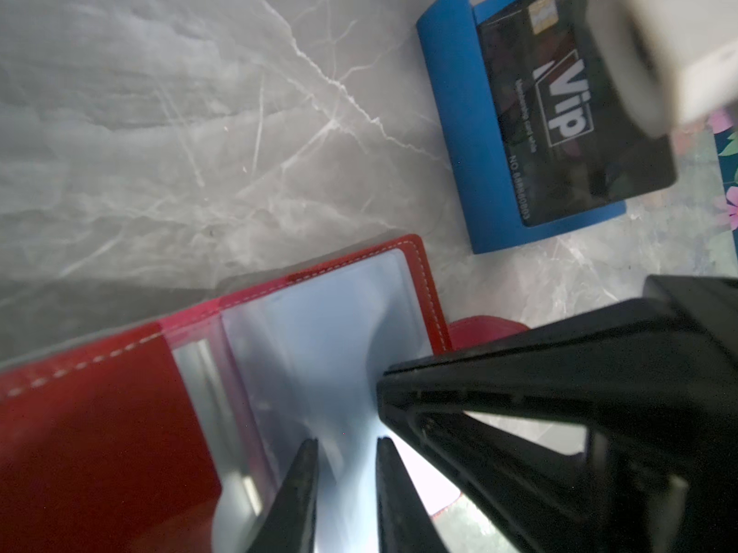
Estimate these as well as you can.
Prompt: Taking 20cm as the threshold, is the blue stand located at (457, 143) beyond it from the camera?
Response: Nope.

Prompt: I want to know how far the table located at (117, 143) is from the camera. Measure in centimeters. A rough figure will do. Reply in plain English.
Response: 8cm, roughly.

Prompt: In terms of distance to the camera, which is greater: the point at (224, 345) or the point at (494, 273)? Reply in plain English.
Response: the point at (494, 273)

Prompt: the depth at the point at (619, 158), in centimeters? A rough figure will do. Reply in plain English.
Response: Somewhere near 13cm.

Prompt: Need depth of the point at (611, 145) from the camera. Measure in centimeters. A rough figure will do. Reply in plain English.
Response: Looks like 13cm.

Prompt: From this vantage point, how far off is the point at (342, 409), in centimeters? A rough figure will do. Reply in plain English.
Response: Close to 11cm.

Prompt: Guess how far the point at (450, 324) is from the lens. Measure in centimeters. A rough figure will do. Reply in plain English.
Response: 14cm, roughly.

